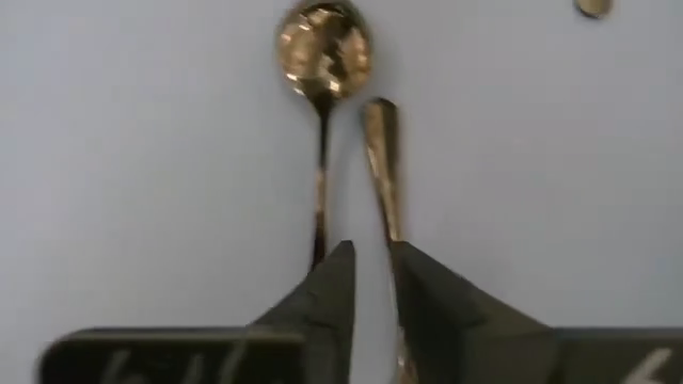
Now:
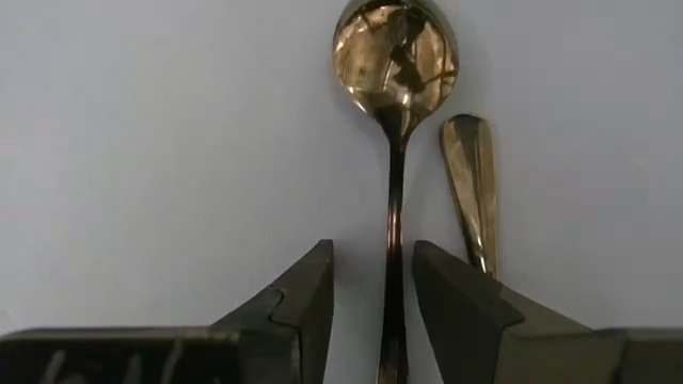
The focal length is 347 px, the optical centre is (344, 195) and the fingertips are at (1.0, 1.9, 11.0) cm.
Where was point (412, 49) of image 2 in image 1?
[340, 47]
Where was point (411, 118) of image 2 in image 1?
[336, 104]
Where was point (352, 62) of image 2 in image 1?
[293, 54]
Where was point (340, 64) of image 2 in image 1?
[284, 56]
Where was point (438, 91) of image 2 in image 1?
[359, 80]
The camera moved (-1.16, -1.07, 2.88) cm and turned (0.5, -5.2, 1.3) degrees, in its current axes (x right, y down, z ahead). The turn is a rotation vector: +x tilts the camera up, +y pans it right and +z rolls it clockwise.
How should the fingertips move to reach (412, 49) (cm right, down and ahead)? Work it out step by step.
Same point in image 1: (340, 47)
Lens distortion: small
With the camera's turn undone = (340, 47) rotated by (-0.5, 5.2, -1.3) degrees = (368, 50)
Shift in x = 368 - 412 = -44 px
Pixels from centre = 368 - 344 = 24 px
Depth = (focal length * move right - pixels from centre * move ahead) / shift = (347 * (-1.16) - 24 * 2.88) / (-44) = (-402.52 - 69.12) / (-44) = -471.64 / (-44) = 10.7 cm
Right of the camera = (x - centre x) * depth / focal length = (412 - 344) * 10.7 / 347 = 2.1 cm
Down from the camera = (y - centre y) * depth / focal length = (49 - 195) * 10.7 / 347 = -4.5 cm
From the fingertips = (right, down, depth) - fingertips = (2.1, -4.5, 10.7) - (1.0, 1.9, 11.0) = (1.1, -6.4, -0.3) cm
Would the fingertips close on that exact spot? no
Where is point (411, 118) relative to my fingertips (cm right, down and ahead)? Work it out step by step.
Same point in image 1: (336, 104)
Lens distortion: small
With the camera's turn undone = (336, 104) rotated by (-0.5, 5.2, -1.3) degrees = (365, 107)
Shift in x = 365 - 411 = -46 px
Pixels from centre = 365 - 344 = 21 px
Depth = (focal length * move right - pixels from centre * move ahead) / shift = (347 * (-1.16) - 21 * 2.88) / (-46) = (-402.52 - 60.48) / (-46) = -463 / (-46) = 10.1 cm
Right of the camera = (x - centre x) * depth / focal length = (411 - 344) * 10.1 / 347 = 2.0 cm
Down from the camera = (y - centre y) * depth / focal length = (118 - 195) * 10.1 / 347 = -2.2 cm
From the fingertips = (right, down, depth) - fingertips = (2.0, -2.2, 10.1) - (1.0, 1.9, 11.0) = (1.0, -4.1, -0.9) cm
Would the fingertips close on that exact spot? no
